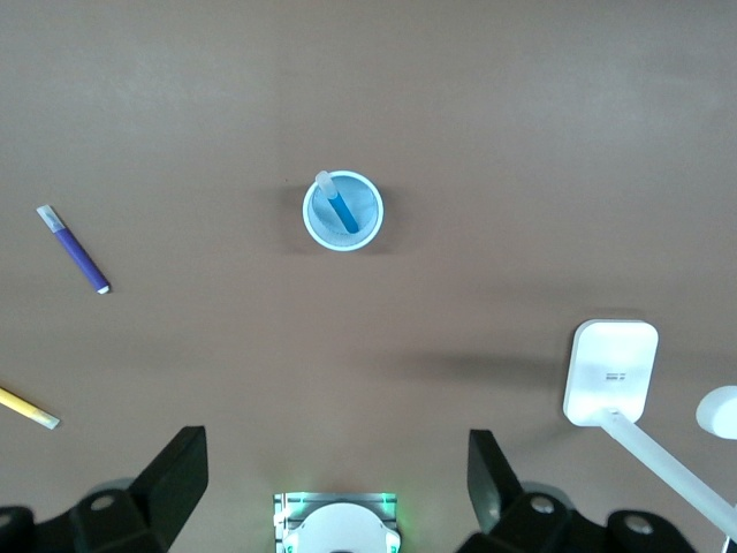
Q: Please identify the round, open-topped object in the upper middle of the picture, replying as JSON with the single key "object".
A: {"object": "cup"}
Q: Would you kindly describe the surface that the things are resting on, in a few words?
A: A plain, smooth greyish-brown surface
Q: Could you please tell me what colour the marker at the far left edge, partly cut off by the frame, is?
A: It is yellow with a pale, whitish end.
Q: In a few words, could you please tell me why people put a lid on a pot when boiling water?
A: To trap heat and boil faster
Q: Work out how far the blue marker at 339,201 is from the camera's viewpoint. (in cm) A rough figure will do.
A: 52 cm
